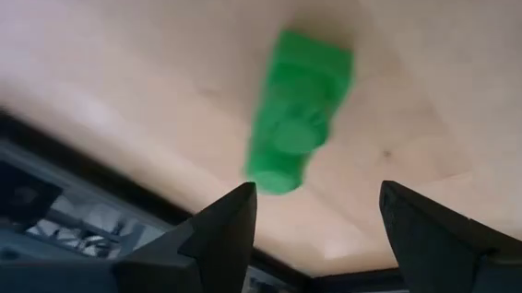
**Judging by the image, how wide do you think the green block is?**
26 millimetres.

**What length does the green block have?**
61 millimetres.

